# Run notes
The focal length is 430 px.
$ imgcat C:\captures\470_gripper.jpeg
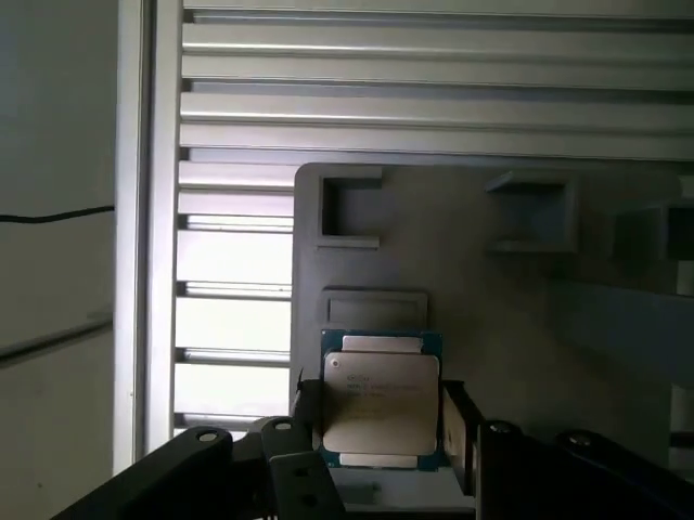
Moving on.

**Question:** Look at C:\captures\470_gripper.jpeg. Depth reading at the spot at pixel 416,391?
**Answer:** 15.6 centimeters

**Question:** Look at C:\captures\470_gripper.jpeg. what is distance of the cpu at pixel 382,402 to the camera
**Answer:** 15.6 centimeters

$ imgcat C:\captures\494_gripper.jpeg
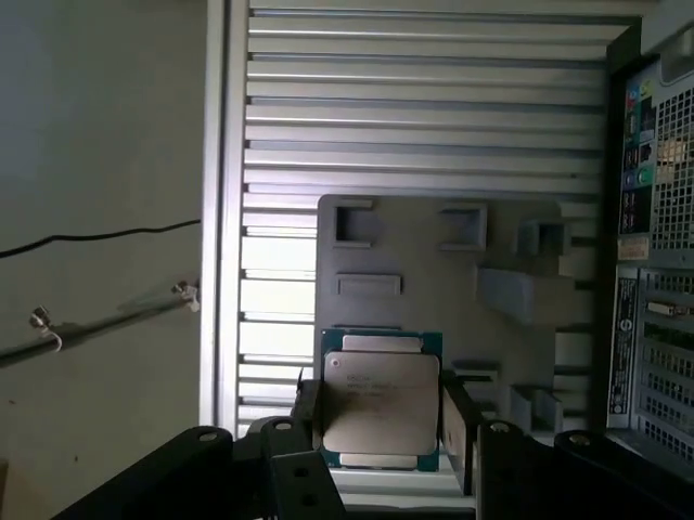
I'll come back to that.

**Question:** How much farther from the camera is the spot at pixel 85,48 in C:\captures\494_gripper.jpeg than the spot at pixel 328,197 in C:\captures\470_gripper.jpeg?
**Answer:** 100.3 centimeters

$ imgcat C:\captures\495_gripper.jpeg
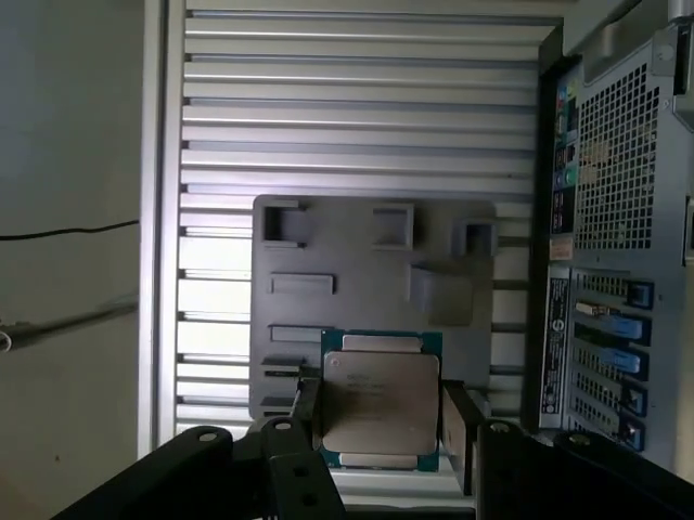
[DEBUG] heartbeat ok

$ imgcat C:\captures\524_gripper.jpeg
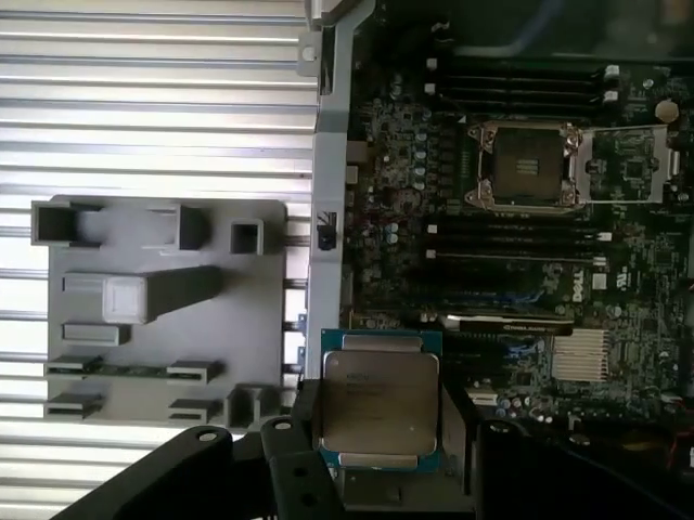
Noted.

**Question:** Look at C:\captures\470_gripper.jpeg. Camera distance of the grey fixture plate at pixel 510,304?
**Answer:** 24.2 centimeters

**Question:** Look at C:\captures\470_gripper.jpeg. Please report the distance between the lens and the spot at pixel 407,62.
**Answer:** 24.5 centimeters

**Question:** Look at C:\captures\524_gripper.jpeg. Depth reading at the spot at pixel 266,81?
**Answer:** 38.9 centimeters

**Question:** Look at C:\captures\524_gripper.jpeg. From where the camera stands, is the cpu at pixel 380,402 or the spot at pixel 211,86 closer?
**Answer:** the cpu at pixel 380,402

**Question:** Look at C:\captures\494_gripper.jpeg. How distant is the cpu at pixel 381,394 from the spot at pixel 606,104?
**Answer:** 35.0 centimeters

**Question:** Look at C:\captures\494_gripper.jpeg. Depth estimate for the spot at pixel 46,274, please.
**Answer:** 125.1 centimeters

